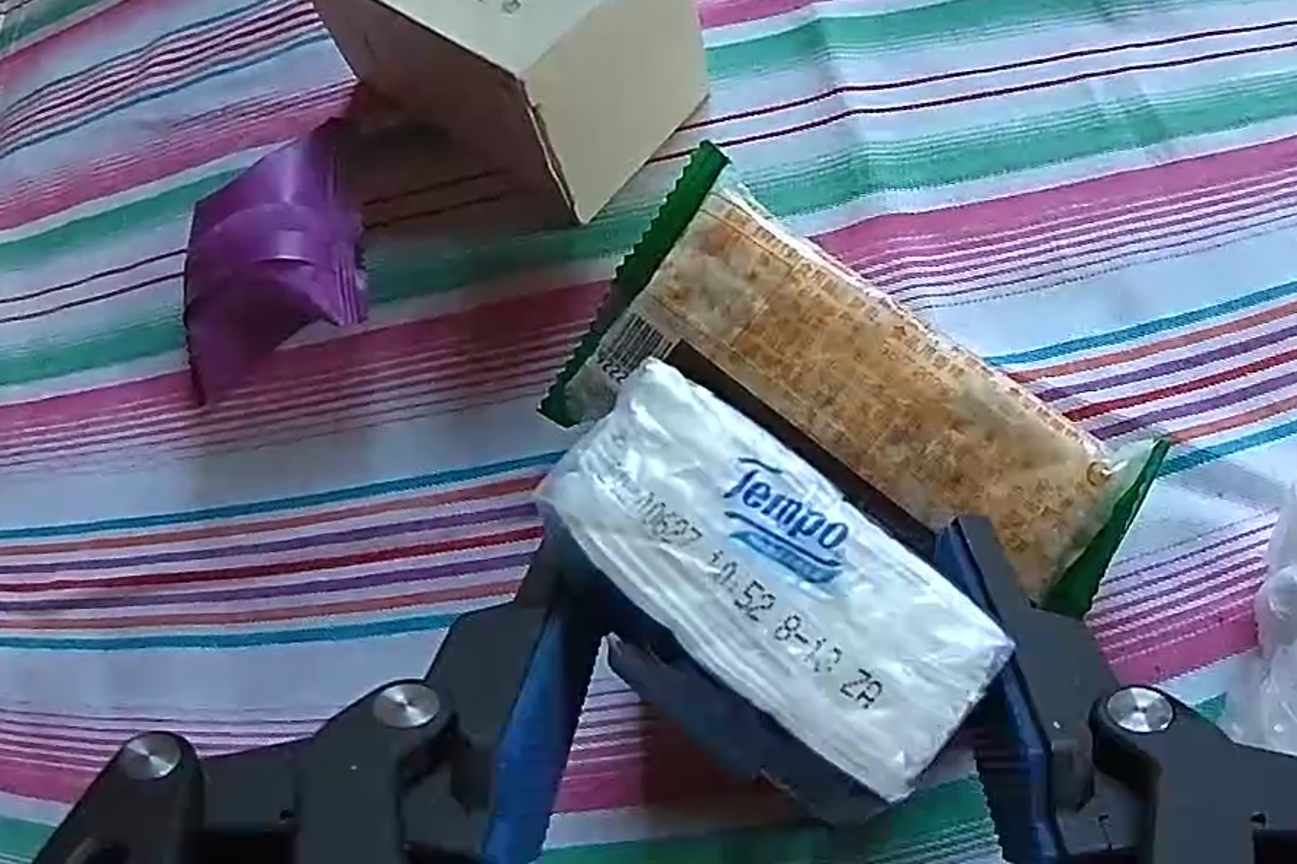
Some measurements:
Question: For this image, determine the depth of the green-ended cracker packet @ <722, 290>.
Answer: 15.9 cm.

Question: Is the blue-and-white Tempo tissue pack nearer the camera than the purple packet @ <271, 238>, or is it the reverse?
Answer: The blue-and-white Tempo tissue pack.

Question: Does the blue-and-white Tempo tissue pack have a width larger than 1 cm? Yes or no?
Answer: Yes.

Question: Determine the distance from the green-ended cracker packet @ <722, 290> to the purple packet @ <271, 238>.
Answer: 9.9 cm.

Question: Please tell me the depth of the white box @ <513, 9> as seen from the camera.
Answer: 16.9 cm.

